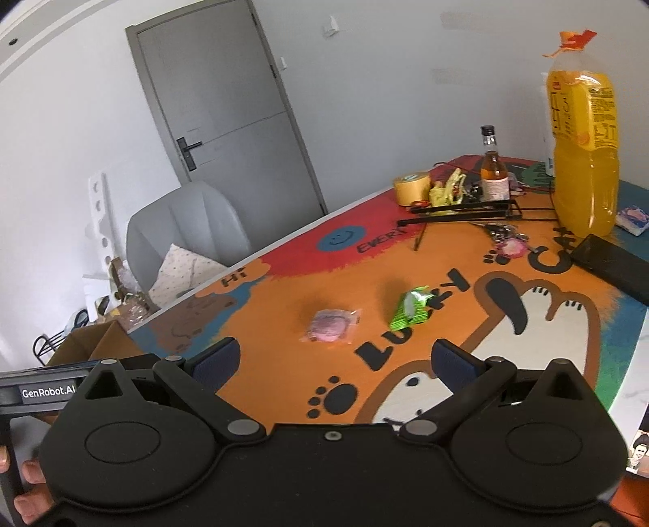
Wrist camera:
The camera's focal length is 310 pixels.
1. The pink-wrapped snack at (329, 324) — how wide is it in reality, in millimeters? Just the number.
50
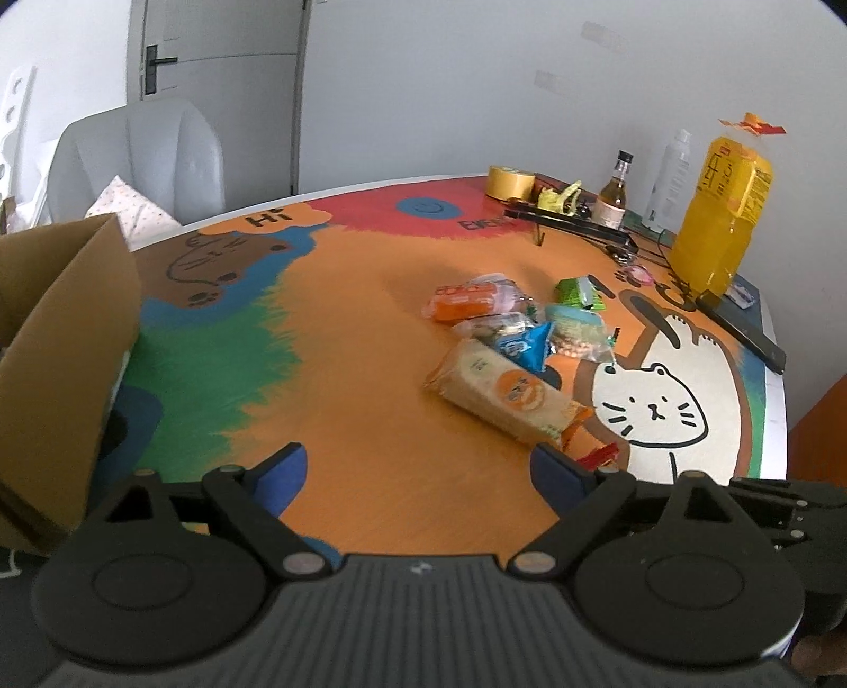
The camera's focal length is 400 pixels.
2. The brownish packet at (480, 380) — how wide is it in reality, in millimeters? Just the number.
38
